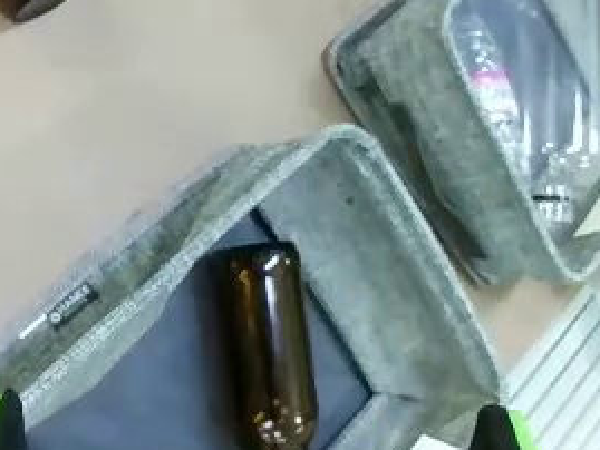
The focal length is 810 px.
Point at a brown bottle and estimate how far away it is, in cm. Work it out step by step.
Position in the image: (266, 393)
Opposite edges: (234, 415), (316, 403)
Apparent size = √((316 − 234)² + (415 − 403)²) = 83 px
Real size ≈ 5.0 cm
Distance = focal length × real size ÷ apparent size = 810 × 5.0 ÷ 83 = 48.8 cm
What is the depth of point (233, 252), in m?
0.479
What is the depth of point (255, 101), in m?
0.539
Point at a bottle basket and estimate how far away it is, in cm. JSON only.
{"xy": [41, 382], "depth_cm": 34.9}
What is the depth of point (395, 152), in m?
0.567
